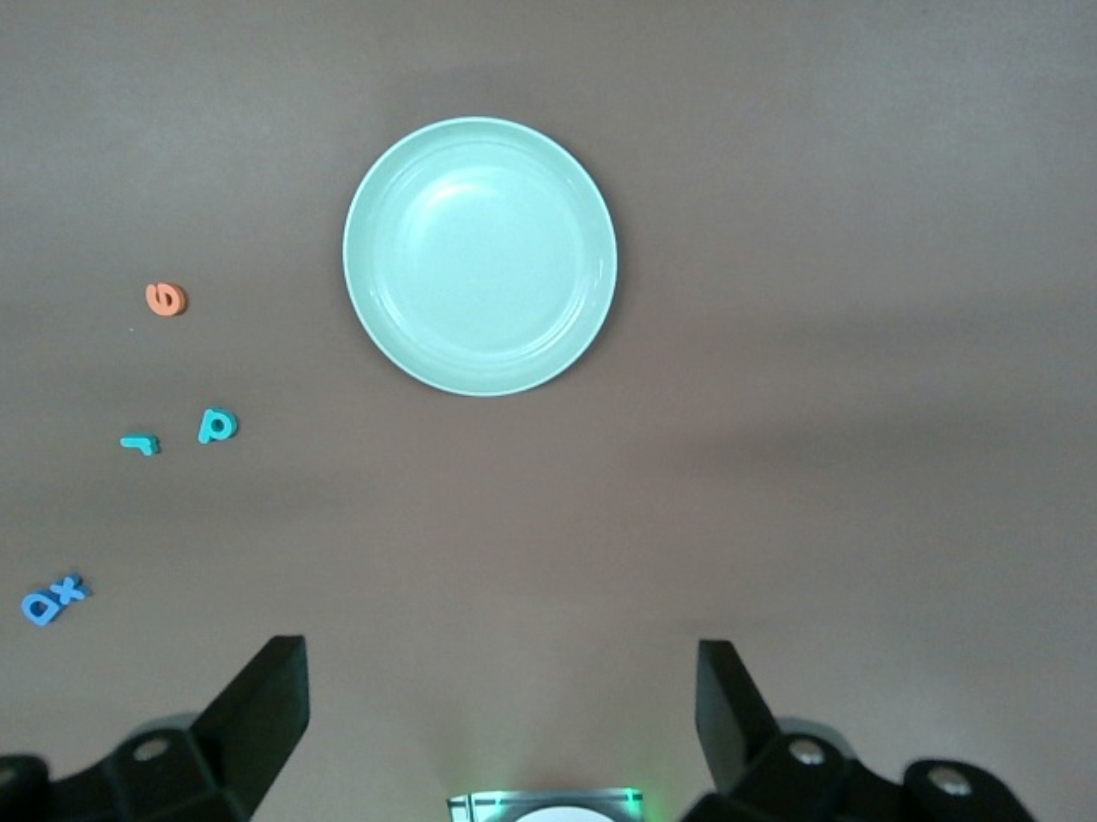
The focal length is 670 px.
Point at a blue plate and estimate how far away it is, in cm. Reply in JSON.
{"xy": [482, 247], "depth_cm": 49.7}
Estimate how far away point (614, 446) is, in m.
0.548
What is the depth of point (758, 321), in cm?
51.4
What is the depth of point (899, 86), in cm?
46.0
